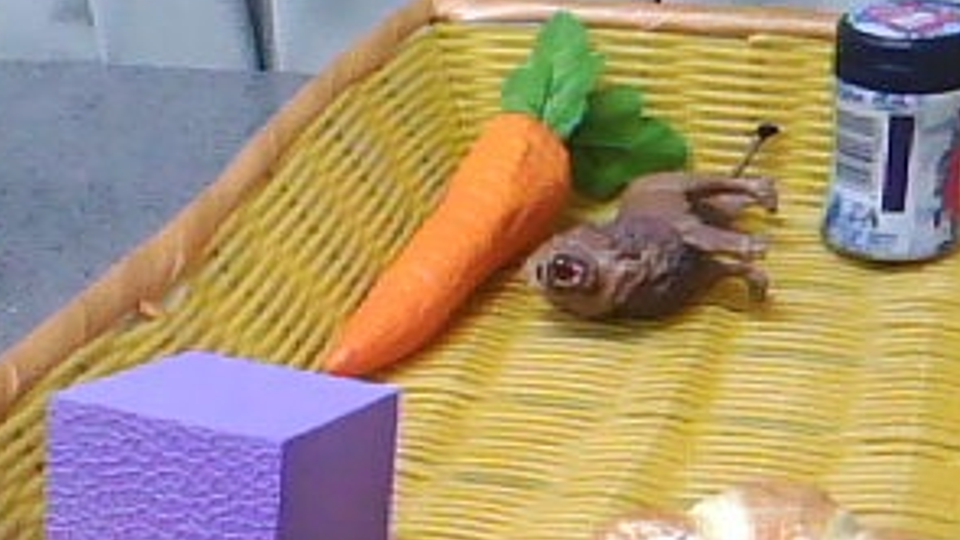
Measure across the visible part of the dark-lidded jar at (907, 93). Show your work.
Actual size ≈ 8.6 cm
Opposite edges: (895, 262), (914, 2)
Size in pixels = √((914 - 895)² + (262 - 2)²) = 261 px
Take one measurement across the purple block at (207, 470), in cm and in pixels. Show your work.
Actual size ≈ 7.8 cm
Opposite edges: (49, 445), (387, 499)
Size in pixels = √((387 - 49)² + (499 - 445)²) = 342 px
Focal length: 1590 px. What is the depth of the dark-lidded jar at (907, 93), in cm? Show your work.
Depth = focal length · actual size / size in pixels = 1590 · 8.6 / 261 = 52.4 cm
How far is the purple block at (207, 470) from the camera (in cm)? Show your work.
Depth = focal length · actual size / size in pixels = 1590 · 7.8 / 342 = 36.3 cm
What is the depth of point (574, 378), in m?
0.504
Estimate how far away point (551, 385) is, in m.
0.503
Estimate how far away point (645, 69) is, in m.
0.598
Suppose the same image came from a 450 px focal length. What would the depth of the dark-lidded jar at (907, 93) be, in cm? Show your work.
Depth = focal length · actual size / size in pixels = 450 · 8.6 / 261 = 14.8 cm
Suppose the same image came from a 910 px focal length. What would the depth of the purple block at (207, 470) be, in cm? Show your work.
Depth = focal length · actual size / size in pixels = 910 · 7.8 / 342 = 20.8 cm
